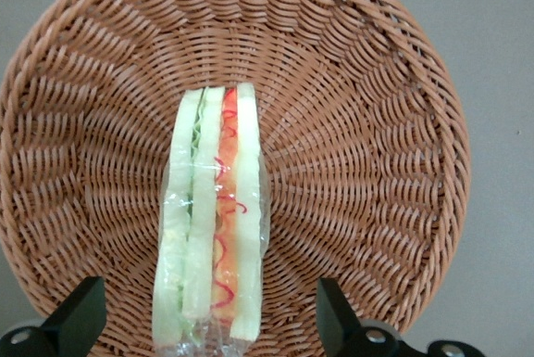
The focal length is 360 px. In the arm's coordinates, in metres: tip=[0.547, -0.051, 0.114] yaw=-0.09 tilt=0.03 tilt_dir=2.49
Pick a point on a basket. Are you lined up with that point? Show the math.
Basket: pixel (362, 126)
Going straight down, the gripper lands at: (213, 283)
Gap right in the image ~ 0.095 m
Gap up in the image ~ 0.067 m
Image right, in the arm's axes = (cos(yaw), sin(yaw)) = (cos(-0.09), sin(-0.09)) = (0.996, -0.090)
Image up, in the arm's axes = (-sin(yaw), cos(yaw)) = (0.090, 0.996)
Move = gap right * image right + gap up * image up = 0.095 * (0.996, -0.090) + 0.067 * (0.090, 0.996) = (0.101, 0.058) m
Goal = tip + move = (0.547, -0.051) + (0.101, 0.058) = (0.648, 0.007) m
Distance to move = sqrt(0.101**2 + 0.058**2) = 0.116 m
Lined up (within 0.02 m)? 0.116 >= 0.02, so no
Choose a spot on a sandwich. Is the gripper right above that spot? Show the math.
Sandwich: pixel (210, 237)
Going straight down, the gripper lands at: (213, 283)
Gap right in the image ~ -0.002 m
Gap up in the image ~ 0.018 m
Image right, in the arm's axes = (cos(yaw), sin(yaw)) = (cos(-0.09), sin(-0.09)) = (0.996, -0.090)
Image up, in the arm's axes = (-sin(yaw), cos(yaw)) = (0.090, 0.996)
Move = gap right * image right + gap up * image up = -0.002 * (0.996, -0.090) + 0.018 * (0.090, 0.996) = (0.000, 0.018) m
Goal = tip + move = (0.547, -0.051) + (0.000, 0.018) = (0.547, -0.033) m
Distance to move = sqrt(0.000**2 + 0.018**2) = 0.018 m
Lined up (within 0.02 m)? 0.018 < 0.02, so yes
